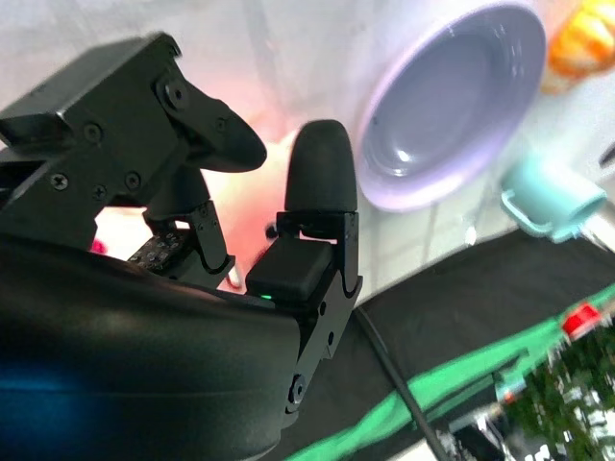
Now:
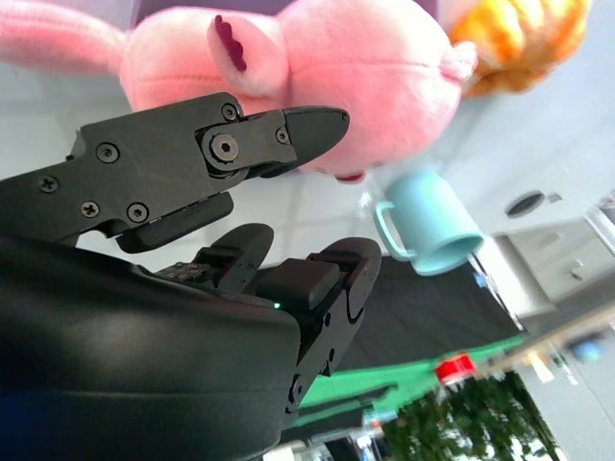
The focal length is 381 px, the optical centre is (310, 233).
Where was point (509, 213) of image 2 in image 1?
[602, 163]
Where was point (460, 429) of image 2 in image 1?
[583, 386]
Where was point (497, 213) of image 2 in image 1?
[593, 166]
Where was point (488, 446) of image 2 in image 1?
out of view
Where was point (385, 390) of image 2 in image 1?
[517, 358]
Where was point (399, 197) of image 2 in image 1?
[516, 184]
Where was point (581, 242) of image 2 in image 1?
out of view
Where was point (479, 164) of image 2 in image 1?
[573, 134]
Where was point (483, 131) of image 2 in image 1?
[573, 108]
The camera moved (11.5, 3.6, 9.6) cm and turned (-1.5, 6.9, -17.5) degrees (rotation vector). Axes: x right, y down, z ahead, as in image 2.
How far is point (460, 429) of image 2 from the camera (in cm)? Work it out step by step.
Match in image 1: (583, 386)
Lens distortion: small
Without the rotation = (583, 386) rotated by (1.5, -6.9, 17.5) degrees = (466, 427)
Disparity in x = 466 − 460 = 6 px, too small to triangulate
Depth by eye ≈ 370.1 cm
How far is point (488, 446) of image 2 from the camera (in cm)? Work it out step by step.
Match in image 1: out of view, so can't triangulate
Depth by eye ≈ 358.6 cm
